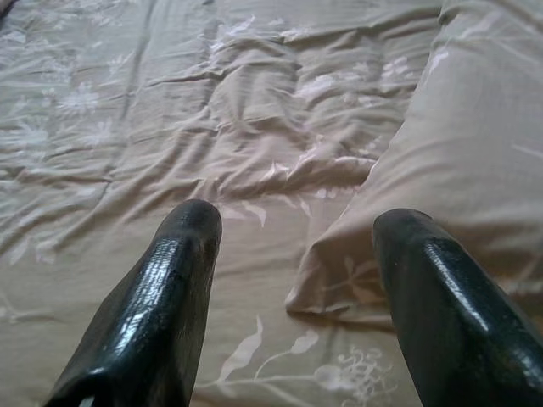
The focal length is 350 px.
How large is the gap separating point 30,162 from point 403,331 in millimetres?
627

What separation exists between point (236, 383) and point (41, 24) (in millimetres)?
888

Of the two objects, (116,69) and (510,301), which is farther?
(116,69)

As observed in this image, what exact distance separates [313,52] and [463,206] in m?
0.419

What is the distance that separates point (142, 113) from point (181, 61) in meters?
0.138

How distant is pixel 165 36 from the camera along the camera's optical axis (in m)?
0.678

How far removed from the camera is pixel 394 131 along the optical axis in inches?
19.12

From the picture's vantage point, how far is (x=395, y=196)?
0.319 m

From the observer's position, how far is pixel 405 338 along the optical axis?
0.084 meters

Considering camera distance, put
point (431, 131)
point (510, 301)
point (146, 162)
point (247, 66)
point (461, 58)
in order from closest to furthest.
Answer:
point (510, 301)
point (431, 131)
point (461, 58)
point (146, 162)
point (247, 66)

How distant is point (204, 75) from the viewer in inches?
23.54

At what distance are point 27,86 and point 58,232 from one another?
1.230 feet

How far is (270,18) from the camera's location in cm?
66.4

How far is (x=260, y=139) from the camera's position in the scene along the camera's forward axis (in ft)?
1.650

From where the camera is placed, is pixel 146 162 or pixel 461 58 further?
pixel 146 162

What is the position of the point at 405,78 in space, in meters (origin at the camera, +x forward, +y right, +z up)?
(0.539, 0.207, 0.200)

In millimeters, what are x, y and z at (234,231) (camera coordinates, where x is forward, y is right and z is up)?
(428, -53, -36)

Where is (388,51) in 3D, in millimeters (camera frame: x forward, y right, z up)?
(577, 191, 261)

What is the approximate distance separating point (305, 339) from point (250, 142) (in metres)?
0.284

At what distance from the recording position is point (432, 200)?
11.96 inches

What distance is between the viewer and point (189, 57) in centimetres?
63.1

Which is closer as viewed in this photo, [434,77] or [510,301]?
[510,301]

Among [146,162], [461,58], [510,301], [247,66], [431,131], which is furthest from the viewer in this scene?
[247,66]
